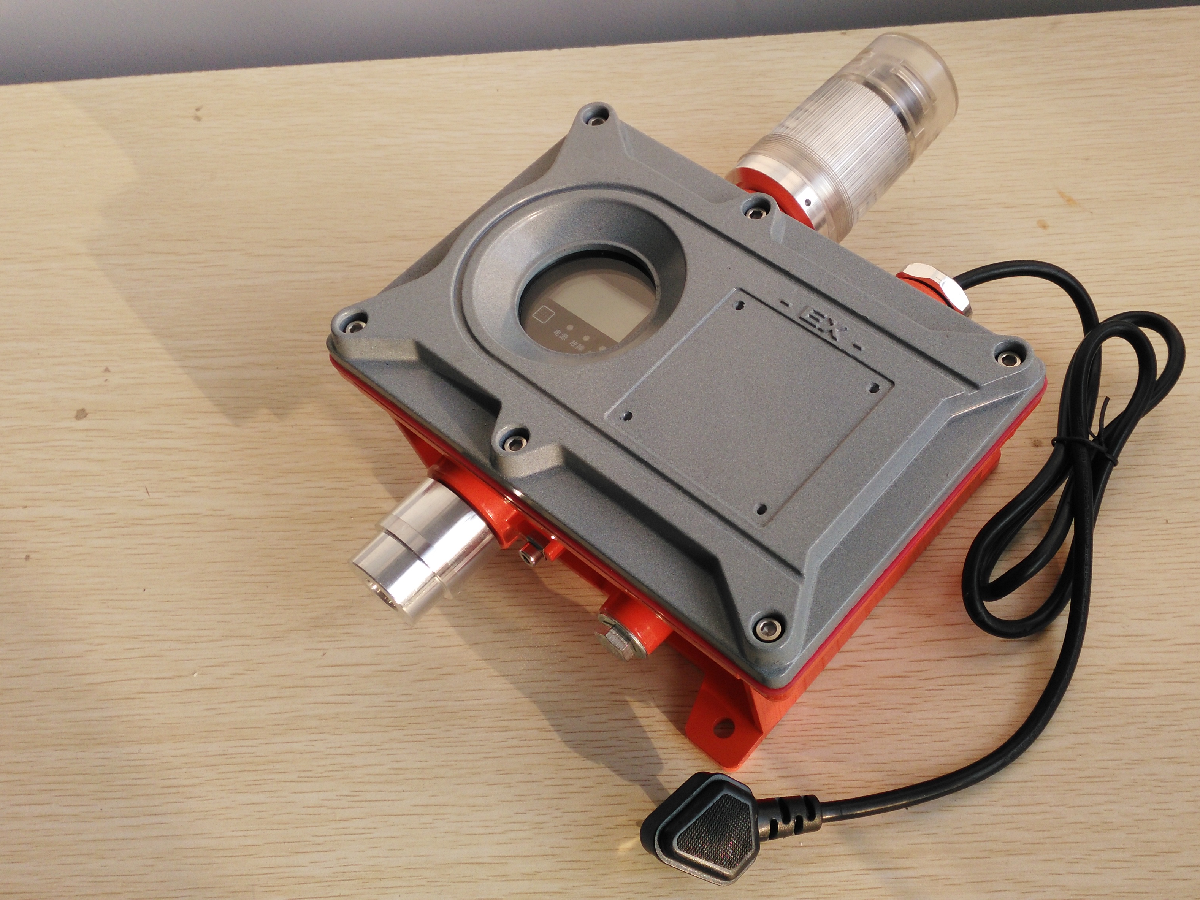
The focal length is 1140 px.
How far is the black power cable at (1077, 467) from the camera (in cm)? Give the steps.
Endpoints: (1067, 270), (713, 882)
True size ≈ 29.7 cm
Size in the image = √((1067 − 713)² + (882 − 270)²) = 707 px
Depth = focal length × true size ÷ size in the image = 1140 × 29.7 ÷ 707 = 47.9 cm
